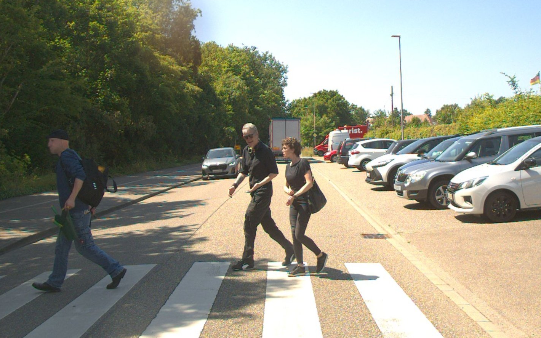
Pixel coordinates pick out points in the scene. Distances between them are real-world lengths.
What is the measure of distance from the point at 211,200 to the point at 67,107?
1319cm

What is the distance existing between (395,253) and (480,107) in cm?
2327

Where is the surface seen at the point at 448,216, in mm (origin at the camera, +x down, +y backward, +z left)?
(928, -12607, -3675)

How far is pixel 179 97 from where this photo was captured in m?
50.8

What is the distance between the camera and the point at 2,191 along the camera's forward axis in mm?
20374

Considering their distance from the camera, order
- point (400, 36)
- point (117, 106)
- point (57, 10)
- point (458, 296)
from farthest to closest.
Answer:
point (400, 36) → point (117, 106) → point (57, 10) → point (458, 296)

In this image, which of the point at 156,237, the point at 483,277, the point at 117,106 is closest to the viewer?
the point at 483,277

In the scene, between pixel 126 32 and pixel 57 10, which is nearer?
pixel 57 10

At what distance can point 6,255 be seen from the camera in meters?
10.5

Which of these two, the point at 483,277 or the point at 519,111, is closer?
the point at 483,277

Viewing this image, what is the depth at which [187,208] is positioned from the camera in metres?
16.2

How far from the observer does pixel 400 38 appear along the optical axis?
42.2m

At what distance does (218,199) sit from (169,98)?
3154 cm

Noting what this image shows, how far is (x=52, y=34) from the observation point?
31.8m

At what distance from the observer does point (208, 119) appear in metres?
66.8

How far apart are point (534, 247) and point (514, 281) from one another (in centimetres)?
198

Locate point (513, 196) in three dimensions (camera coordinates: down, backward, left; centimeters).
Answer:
(49, -1131, -452)

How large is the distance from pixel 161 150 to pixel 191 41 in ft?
82.8

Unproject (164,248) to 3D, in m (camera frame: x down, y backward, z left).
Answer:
(1.19, -9.79, 1.68)

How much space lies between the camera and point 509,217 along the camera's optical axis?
37.2ft

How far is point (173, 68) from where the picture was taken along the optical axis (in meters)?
47.7

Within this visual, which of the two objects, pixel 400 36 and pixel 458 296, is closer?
pixel 458 296

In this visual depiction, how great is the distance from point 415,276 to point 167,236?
17.0 ft
